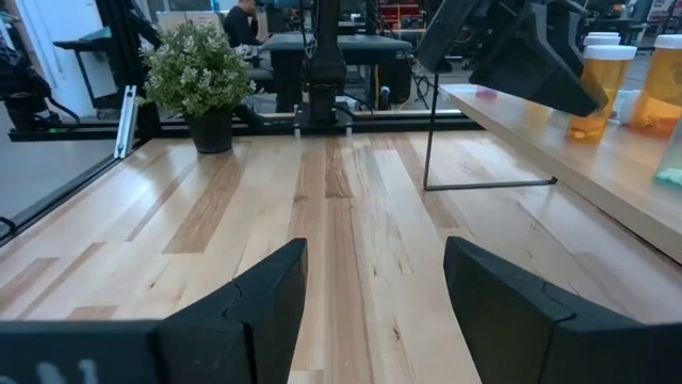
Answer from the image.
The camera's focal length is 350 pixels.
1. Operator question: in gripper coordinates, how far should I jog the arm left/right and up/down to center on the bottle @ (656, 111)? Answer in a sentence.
The sideways and vertical offset from the gripper's axis to the bottle @ (656, 111) is 22.2 cm right and 2.3 cm up.
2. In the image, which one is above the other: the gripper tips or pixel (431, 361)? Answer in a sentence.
The gripper tips appear above pixel (431, 361) in the image.
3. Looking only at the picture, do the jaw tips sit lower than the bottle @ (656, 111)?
Yes.
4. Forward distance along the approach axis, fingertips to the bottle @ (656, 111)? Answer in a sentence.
The bottle @ (656, 111) lies ahead of the gripper tips, along the gripper axis, by 16.5 cm.
